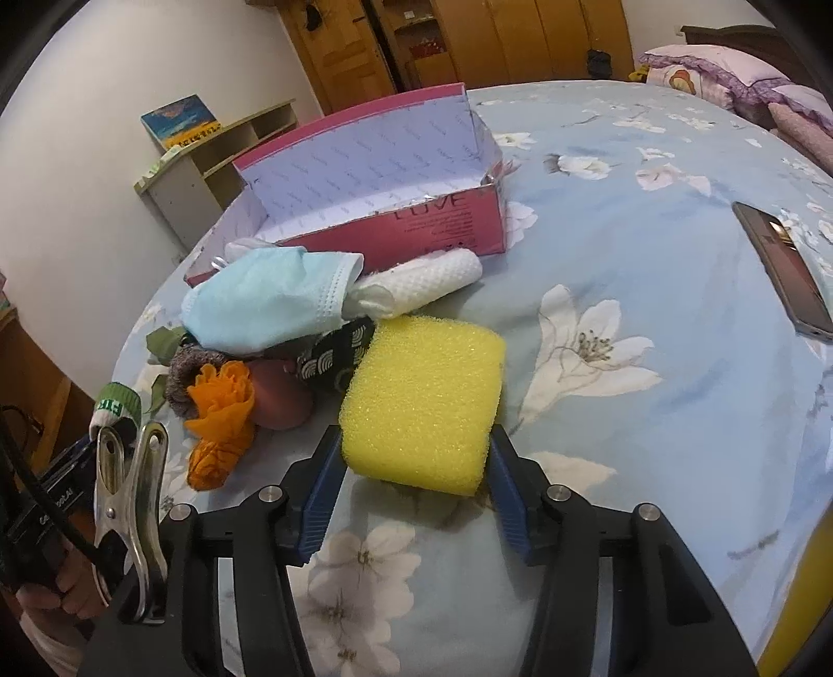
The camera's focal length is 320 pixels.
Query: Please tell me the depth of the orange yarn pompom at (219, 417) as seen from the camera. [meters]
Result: roughly 0.120 m
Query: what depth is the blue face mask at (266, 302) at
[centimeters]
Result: roughly 13.7 cm
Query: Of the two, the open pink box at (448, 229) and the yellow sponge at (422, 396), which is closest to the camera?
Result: the yellow sponge
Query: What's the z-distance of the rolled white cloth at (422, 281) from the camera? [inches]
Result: roughly 5.9 in
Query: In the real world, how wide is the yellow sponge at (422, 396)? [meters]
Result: roughly 0.058 m
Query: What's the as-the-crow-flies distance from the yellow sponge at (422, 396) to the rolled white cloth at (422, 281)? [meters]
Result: roughly 0.059 m
